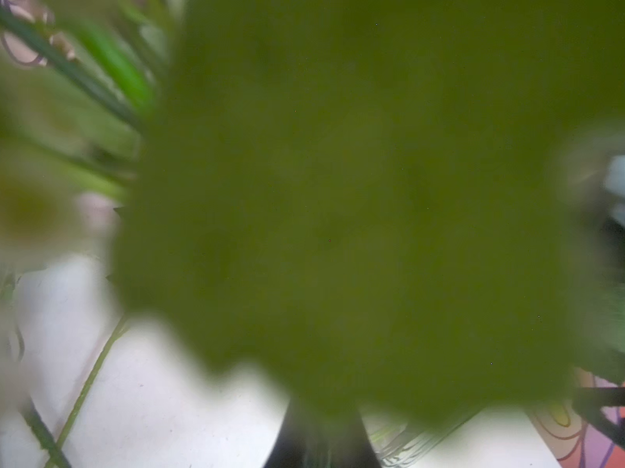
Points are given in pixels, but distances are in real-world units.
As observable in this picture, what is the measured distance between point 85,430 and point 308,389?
234 millimetres

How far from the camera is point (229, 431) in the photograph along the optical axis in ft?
0.83

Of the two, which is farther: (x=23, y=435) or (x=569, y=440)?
(x=569, y=440)

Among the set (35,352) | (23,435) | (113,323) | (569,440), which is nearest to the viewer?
(23,435)

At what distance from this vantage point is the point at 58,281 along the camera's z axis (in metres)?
0.26

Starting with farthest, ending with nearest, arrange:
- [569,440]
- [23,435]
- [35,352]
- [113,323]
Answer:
1. [569,440]
2. [113,323]
3. [35,352]
4. [23,435]

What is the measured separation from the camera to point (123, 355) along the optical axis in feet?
0.81

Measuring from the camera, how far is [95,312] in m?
0.26

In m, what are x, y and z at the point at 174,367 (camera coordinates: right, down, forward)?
(-0.135, 0.122, 0.263)

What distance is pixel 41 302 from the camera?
24.2 cm

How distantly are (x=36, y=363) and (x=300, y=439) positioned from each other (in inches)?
10.59

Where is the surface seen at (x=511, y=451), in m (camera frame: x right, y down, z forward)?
(0.342, 0.349, 0.443)

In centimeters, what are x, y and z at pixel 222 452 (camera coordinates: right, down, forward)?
(-8.1, 18.4, 24.0)

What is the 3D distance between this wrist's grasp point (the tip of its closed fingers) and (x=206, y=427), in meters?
0.21

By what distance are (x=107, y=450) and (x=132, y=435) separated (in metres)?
0.02

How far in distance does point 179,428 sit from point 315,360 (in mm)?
206

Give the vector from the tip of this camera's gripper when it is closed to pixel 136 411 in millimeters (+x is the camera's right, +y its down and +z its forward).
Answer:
(-151, 91, 133)

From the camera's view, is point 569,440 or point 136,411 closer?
point 136,411

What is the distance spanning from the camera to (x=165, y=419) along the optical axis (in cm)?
23.4

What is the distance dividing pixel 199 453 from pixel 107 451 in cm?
6.8

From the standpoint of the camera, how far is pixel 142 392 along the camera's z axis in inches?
9.36

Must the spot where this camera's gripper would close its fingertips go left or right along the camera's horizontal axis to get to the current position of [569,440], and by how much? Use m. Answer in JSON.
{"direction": "right", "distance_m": 0.526}

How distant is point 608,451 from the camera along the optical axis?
482 millimetres

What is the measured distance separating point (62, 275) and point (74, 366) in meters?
0.09

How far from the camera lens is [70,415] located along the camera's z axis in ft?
0.68
